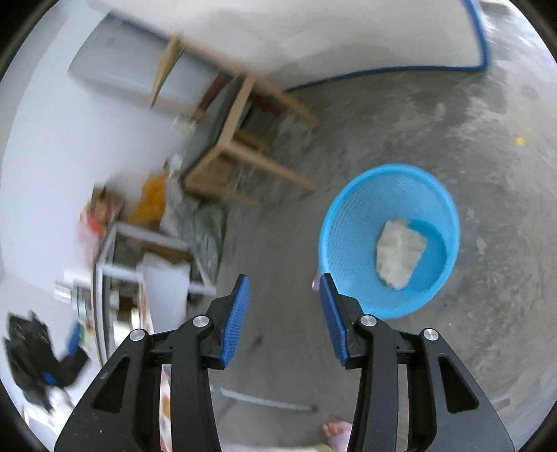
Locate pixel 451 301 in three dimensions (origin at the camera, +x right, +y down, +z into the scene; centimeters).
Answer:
(36.4, 15.8, 34.2)

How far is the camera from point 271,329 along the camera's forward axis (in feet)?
2.46

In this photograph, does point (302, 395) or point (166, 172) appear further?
point (166, 172)

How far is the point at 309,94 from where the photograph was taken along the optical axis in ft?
3.22

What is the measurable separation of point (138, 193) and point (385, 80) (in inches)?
83.26

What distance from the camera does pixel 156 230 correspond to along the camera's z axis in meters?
1.59

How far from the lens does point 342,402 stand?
1.461ft

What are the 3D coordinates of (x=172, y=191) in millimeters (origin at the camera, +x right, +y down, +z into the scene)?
(-720, -241, 1235)

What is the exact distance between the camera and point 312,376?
55.0 cm

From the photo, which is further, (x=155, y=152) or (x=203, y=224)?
(x=155, y=152)

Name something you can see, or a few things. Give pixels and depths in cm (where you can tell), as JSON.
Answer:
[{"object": "blue mesh basket", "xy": [348, 216]}, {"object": "crumpled white paper wad", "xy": [400, 254], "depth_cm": 38.6}, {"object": "wooden chair", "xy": [237, 139]}, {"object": "small yellow scrap", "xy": [519, 141]}]

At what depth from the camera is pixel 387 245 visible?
16.30 inches

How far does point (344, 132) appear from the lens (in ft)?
2.38

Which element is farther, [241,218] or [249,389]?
[241,218]

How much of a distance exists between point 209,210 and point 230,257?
1.083ft

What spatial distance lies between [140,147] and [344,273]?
6.790 ft

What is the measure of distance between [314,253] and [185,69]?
1.48 metres

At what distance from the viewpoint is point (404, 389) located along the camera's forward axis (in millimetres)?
345
